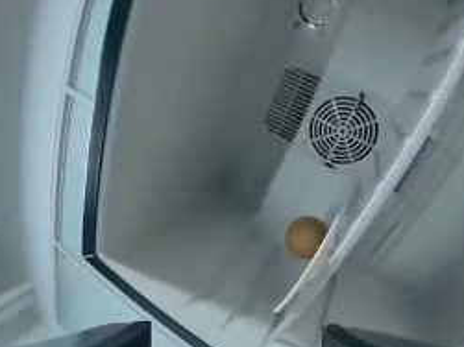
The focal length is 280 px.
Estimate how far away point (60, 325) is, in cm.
225.9
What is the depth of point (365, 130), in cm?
29.8
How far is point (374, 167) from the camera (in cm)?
30.2
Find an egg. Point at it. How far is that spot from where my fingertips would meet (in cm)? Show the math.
Where the fingertips would meet: at (209, 321), depth ~ 10.7 cm
Egg: at (305, 235), depth ~ 25.8 cm
Ahead = object depth - fingertip depth = 25.8 - 10.7 = 15.1 cm
Right of the fingertips ~ 8.2 cm
Down from the fingertips ~ -1.0 cm
Straight-line distance = sqrt(ahead**2 + right**2 + down**2) = sqrt(15.1**2 + 8.2**2 + (-1.0)**2) = 17.2 cm
